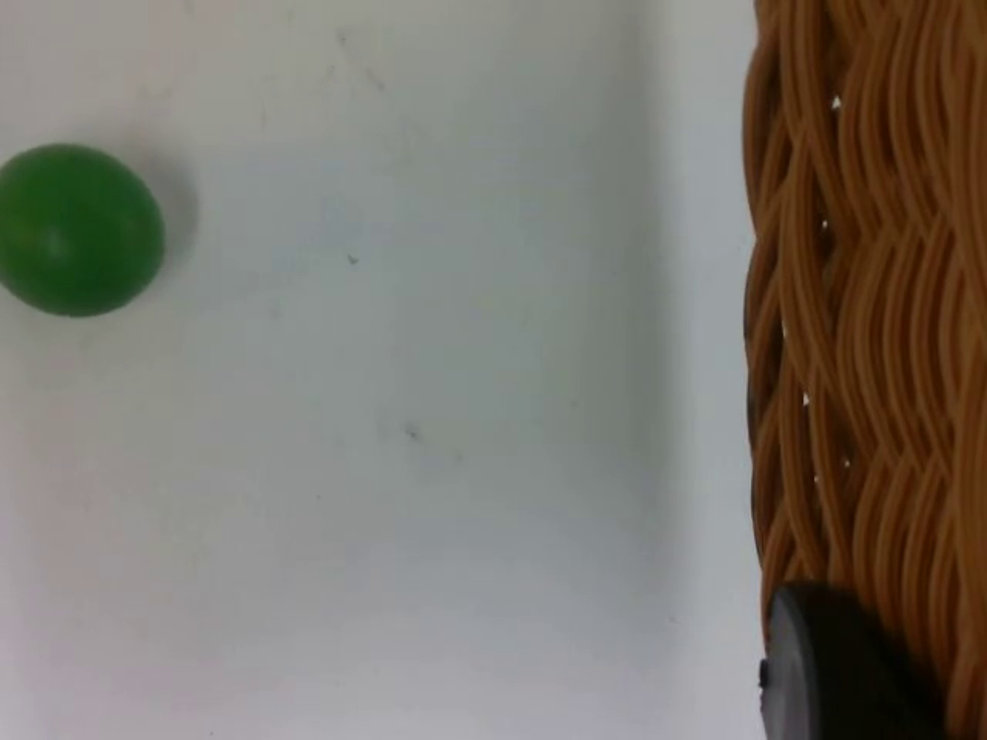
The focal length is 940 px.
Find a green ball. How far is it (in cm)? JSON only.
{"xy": [76, 228], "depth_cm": 23.1}
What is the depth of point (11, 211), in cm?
22.7
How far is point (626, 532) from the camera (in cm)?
34.2
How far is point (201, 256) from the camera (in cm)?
28.1
